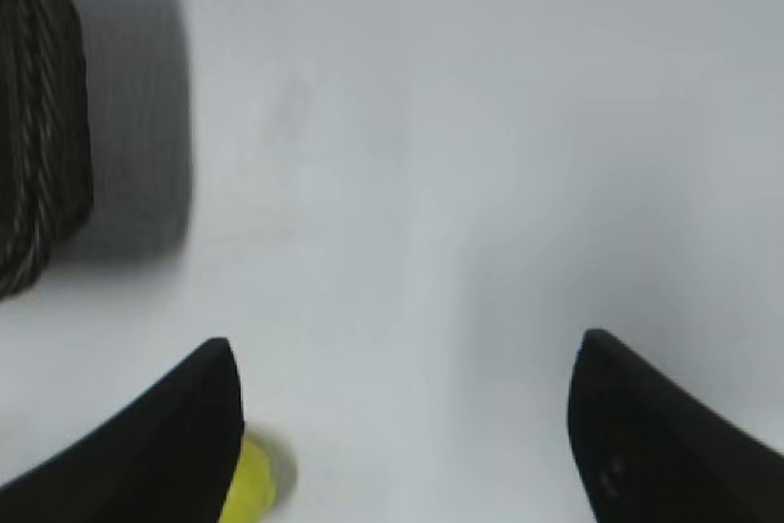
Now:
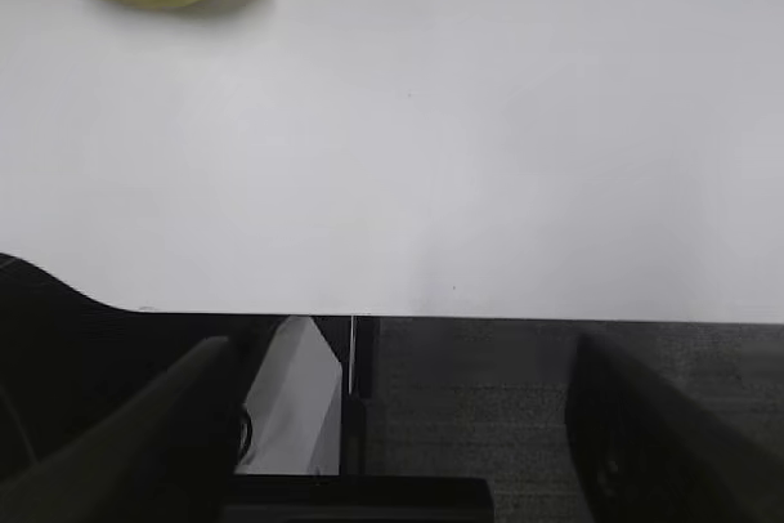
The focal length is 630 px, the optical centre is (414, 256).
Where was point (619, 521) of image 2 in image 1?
on the gripper
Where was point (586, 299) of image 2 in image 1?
out of view
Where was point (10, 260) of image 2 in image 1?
out of view
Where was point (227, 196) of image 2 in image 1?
out of view
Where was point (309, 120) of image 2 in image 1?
out of view
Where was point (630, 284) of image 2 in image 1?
out of view
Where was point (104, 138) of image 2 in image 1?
out of view
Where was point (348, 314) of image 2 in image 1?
out of view
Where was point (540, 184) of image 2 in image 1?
out of view
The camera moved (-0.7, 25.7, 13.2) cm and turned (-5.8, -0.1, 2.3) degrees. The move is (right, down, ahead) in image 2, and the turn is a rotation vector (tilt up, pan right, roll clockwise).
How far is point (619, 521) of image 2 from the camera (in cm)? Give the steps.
Same point in image 1: it moves with the camera, so can't triangulate
Depth by eye ~ 9.9 cm
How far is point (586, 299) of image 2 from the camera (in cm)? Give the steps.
Same point in image 1: out of view, so can't triangulate
Depth by eye ~ 26.1 cm
